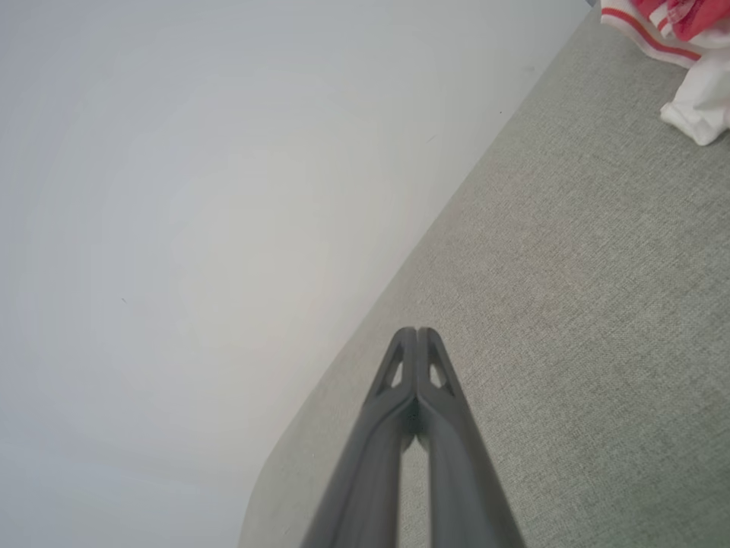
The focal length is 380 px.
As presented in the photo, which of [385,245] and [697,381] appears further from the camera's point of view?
[385,245]

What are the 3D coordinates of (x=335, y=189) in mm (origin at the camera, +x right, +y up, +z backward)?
(-42, 124, -567)

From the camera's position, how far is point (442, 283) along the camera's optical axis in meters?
0.314

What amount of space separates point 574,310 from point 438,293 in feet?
0.467

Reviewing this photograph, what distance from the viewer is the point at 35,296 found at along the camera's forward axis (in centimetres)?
59.0

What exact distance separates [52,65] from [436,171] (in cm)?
47.1

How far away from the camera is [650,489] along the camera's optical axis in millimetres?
122

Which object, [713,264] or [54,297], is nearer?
[713,264]

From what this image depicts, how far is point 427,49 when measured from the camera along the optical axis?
1.593 feet

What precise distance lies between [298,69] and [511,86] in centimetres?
28.7

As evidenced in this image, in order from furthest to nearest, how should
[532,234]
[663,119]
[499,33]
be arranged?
[499,33] > [532,234] > [663,119]

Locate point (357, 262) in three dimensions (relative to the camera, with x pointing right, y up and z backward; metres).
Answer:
(-0.011, 0.019, -0.642)

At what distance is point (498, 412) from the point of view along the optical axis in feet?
0.647

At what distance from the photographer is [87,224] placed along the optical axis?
1.762 feet

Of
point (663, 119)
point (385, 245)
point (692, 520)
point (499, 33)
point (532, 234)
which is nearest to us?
point (692, 520)

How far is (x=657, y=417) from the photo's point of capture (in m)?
0.128

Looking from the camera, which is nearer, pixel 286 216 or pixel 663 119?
pixel 663 119

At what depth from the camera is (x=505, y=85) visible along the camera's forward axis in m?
0.501

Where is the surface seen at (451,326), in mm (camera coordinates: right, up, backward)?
(63, -38, -270)

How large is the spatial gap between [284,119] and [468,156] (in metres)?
0.265

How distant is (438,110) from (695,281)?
45.5 centimetres

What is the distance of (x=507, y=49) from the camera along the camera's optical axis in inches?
18.87

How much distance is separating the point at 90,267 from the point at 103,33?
1.015 feet
